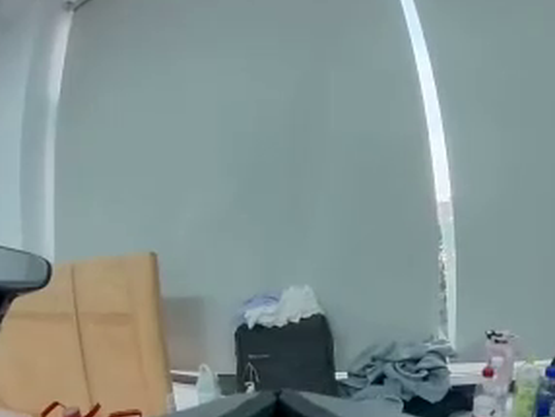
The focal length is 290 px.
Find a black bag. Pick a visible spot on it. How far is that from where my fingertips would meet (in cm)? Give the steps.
Where the fingertips would meet: at (259, 389), depth: about 10.7 cm
Black bag: at (286, 357), depth: about 88.7 cm
Ahead = object depth - fingertip depth = 88.7 - 10.7 = 78.0 cm
Right of the fingertips: about 3.5 cm
Down from the fingertips: about 28.1 cm
Distance = sqrt(ahead^2 + right^2 + down^2) = sqrt(78.0^2 + 3.5^2 + 28.1^2) = 83.0 cm
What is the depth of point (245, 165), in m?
1.007
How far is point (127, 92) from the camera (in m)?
1.128
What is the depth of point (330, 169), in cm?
93.2
